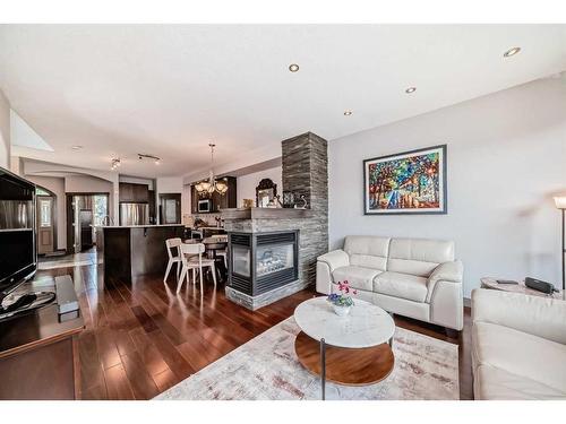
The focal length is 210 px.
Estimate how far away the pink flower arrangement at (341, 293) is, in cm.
173.6
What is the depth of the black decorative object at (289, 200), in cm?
364.3
